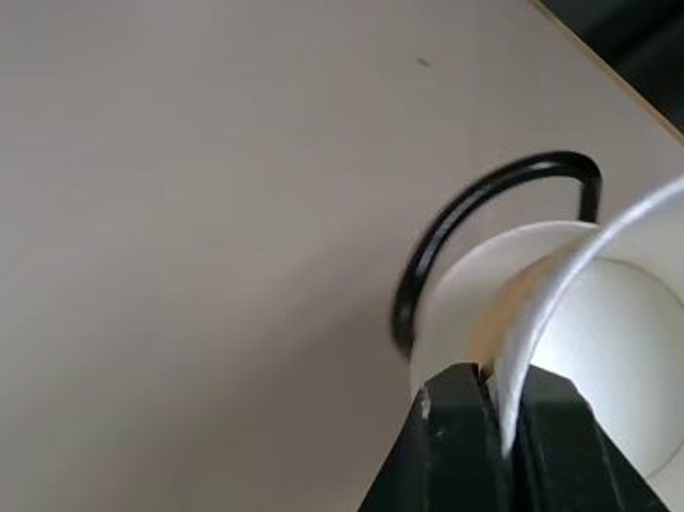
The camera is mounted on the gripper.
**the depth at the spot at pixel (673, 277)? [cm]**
Around 13.8cm.

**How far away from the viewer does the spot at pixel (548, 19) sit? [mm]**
Around 313mm.

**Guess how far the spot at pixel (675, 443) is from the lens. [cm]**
Around 14.9cm.

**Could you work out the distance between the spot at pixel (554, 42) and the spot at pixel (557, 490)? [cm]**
Around 28.4cm.

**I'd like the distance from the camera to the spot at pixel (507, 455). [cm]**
Around 7.2cm.

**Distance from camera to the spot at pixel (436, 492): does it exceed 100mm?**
No.

